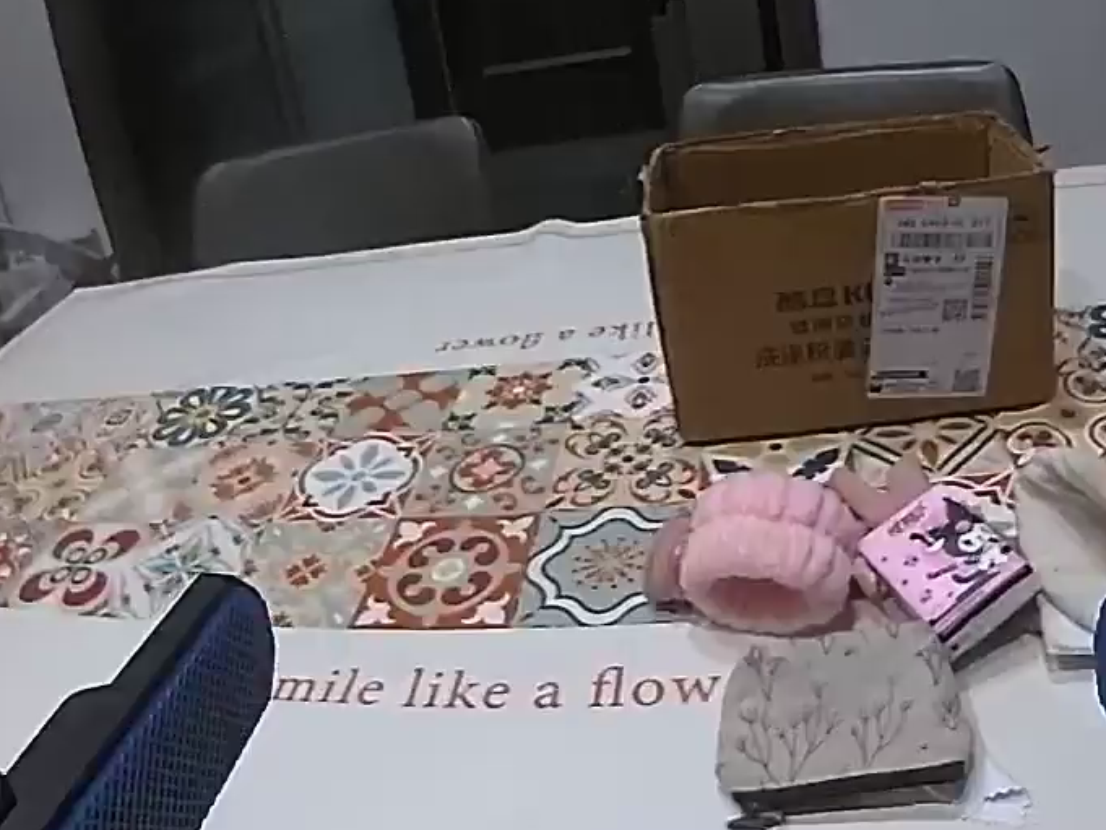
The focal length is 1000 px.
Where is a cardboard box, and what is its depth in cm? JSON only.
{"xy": [780, 312], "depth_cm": 56.2}
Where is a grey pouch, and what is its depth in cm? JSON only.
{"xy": [853, 715], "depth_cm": 37.4}
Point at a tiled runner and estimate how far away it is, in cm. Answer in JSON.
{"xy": [447, 496], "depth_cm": 59.4}
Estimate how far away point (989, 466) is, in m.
0.542
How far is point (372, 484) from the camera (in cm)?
61.5
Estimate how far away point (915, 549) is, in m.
0.428
